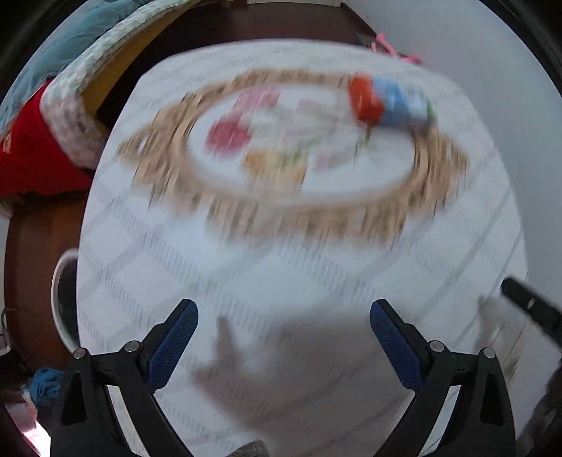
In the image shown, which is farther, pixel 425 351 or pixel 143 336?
pixel 143 336

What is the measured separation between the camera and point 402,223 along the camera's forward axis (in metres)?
0.157

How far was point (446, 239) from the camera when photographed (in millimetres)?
155

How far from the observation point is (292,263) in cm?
14.9

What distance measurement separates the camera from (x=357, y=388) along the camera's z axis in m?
0.128

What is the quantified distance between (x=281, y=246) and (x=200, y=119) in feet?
0.488

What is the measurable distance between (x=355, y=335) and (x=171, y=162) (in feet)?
0.676

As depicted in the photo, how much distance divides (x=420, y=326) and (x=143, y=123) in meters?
0.336

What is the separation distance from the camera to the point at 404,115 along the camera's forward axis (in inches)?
6.04

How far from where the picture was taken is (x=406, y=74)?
210 millimetres

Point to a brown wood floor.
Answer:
(28, 252)

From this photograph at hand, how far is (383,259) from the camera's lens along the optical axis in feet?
0.493

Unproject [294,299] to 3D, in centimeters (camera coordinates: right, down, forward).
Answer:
(0.8, 4.1, 14.3)

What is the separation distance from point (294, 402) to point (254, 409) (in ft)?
0.100

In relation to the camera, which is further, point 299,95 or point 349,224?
point 299,95

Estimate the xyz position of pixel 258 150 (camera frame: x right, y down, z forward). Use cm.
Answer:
(-2.0, -7.3, 16.9)

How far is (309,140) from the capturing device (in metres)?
0.172
